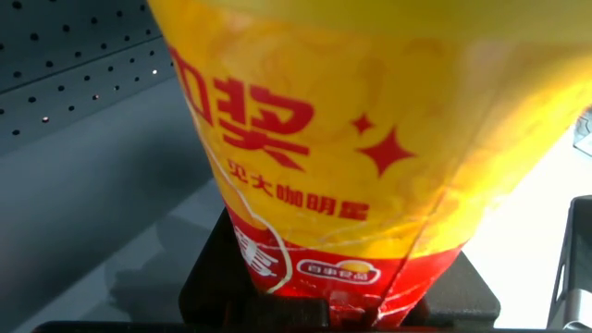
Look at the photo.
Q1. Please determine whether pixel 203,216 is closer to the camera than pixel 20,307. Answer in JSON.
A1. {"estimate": false}

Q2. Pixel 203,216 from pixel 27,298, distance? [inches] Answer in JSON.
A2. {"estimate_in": 5.2}

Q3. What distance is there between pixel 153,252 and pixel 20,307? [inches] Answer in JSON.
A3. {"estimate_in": 3.4}

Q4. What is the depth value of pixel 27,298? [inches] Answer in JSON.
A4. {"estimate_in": 8.5}

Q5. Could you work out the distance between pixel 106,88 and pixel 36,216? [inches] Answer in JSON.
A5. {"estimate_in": 5.8}

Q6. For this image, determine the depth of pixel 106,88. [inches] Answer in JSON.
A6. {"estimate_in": 12.9}

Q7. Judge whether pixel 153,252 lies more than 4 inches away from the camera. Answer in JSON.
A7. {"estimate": true}

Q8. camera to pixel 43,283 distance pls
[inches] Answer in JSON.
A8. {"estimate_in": 8.8}

